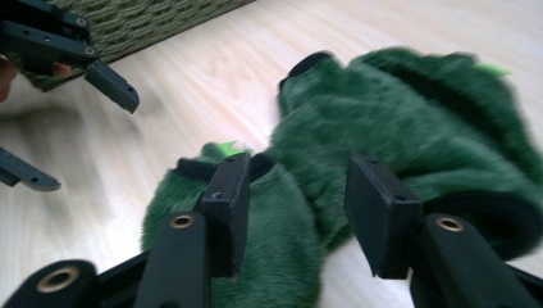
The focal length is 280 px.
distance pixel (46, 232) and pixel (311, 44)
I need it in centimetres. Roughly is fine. 26
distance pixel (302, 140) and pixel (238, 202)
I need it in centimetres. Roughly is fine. 8
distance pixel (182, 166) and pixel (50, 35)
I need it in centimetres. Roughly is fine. 13
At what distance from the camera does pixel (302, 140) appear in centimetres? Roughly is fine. 15
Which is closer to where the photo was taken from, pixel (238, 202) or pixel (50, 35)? pixel (238, 202)
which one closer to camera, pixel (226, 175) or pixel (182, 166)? pixel (226, 175)
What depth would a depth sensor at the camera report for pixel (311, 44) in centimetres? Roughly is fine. 27
